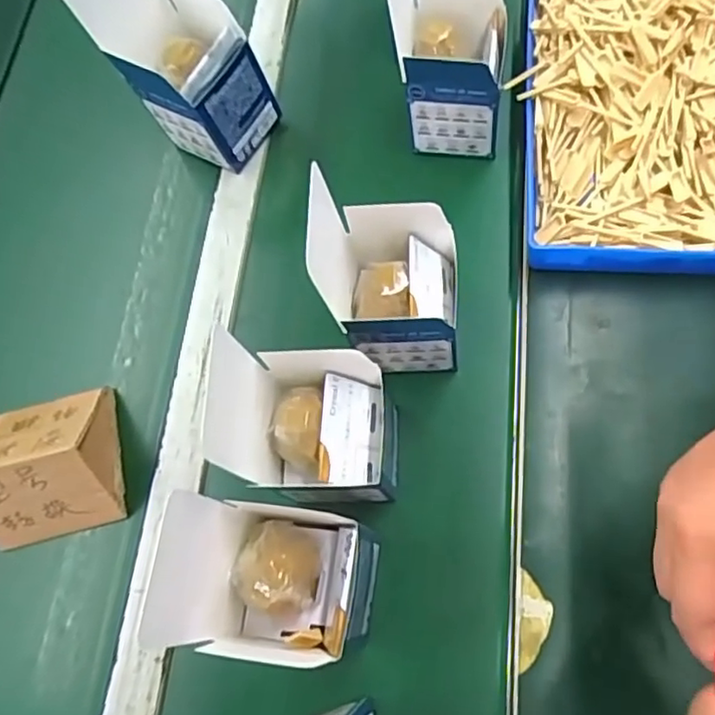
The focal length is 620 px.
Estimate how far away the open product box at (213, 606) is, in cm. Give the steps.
Edge pixels: (151, 568), (372, 602)
Physical span ≈ 14.5 cm
Span in the image = sqrt((372 - 151)^2 + (602 - 568)^2) = 224 px
Depth = focal length * physical span / span in the image = 620 * 14.5 / 224 = 40.1 cm
